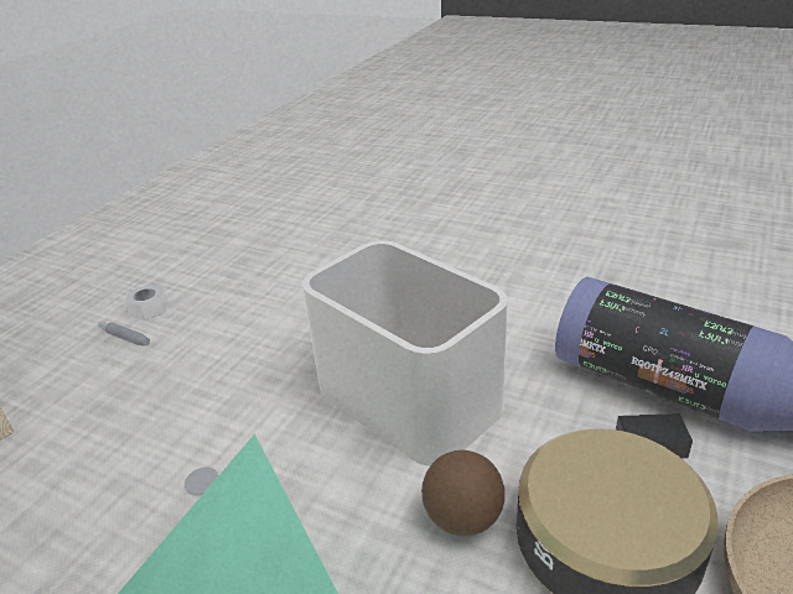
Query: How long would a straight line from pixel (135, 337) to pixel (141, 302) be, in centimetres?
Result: 4
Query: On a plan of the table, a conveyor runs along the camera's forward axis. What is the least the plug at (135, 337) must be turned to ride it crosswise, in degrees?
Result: 30
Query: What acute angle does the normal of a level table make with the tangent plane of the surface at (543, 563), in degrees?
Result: 0
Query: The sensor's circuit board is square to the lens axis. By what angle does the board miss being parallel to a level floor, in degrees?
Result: 56
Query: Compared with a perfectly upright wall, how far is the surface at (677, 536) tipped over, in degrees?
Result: 90
